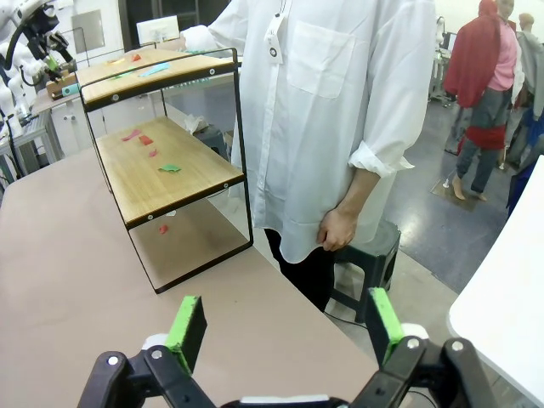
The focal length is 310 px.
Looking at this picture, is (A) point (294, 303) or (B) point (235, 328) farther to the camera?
(A) point (294, 303)

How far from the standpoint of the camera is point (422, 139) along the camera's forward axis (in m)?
2.884

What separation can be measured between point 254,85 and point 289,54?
126mm

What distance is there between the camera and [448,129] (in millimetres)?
3150

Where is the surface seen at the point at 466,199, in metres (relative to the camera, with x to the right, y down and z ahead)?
(1.494, -0.086, 2.051)

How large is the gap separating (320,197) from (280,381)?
1.229 feet

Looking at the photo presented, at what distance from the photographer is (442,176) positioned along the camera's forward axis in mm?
2323

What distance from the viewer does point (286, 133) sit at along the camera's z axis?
0.612m

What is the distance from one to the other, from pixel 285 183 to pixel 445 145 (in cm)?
268.1

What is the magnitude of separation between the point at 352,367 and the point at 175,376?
1.247 ft

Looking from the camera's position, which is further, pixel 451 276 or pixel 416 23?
pixel 451 276

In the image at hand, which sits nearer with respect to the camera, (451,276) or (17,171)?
(451,276)

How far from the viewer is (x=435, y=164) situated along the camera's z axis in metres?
2.486

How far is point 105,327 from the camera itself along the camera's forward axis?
0.439 m

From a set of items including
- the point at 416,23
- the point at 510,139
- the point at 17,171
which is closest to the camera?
the point at 416,23

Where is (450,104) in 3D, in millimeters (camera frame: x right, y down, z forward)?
(2685, -1601, 3932)

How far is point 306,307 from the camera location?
0.480 m

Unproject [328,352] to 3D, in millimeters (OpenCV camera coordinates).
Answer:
(81, 208, 412)

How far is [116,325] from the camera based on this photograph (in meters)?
0.443

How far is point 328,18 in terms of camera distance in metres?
0.452

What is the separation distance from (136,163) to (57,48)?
1.442 ft

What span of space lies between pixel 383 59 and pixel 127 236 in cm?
61.6

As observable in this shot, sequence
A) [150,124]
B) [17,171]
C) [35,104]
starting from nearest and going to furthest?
[150,124] < [17,171] < [35,104]
